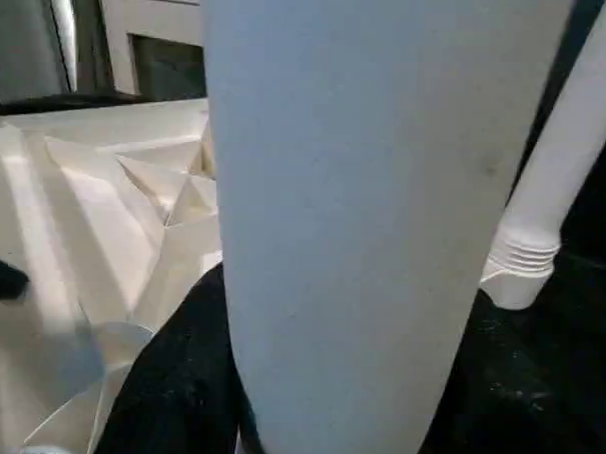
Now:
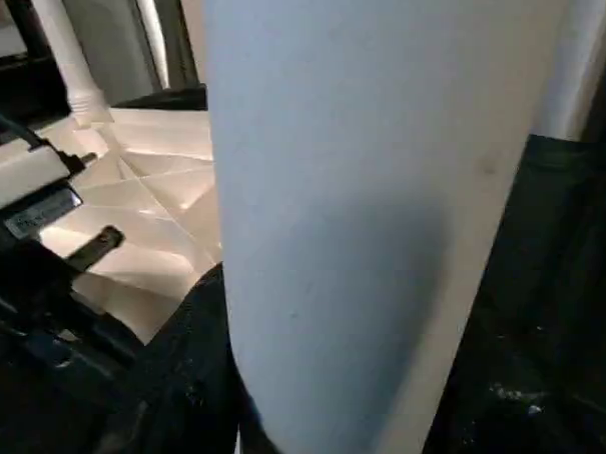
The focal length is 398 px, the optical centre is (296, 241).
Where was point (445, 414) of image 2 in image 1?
on the gripper
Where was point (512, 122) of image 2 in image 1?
on the gripper
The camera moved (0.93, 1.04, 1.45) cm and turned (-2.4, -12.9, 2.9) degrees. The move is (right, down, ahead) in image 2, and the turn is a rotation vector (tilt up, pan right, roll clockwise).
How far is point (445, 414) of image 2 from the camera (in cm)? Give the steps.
Match in image 1: it moves with the camera, so can't triangulate
Estimated depth ≈ 7.2 cm
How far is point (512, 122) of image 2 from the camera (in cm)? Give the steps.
Match in image 1: it moves with the camera, so can't triangulate
Estimated depth ≈ 4.6 cm
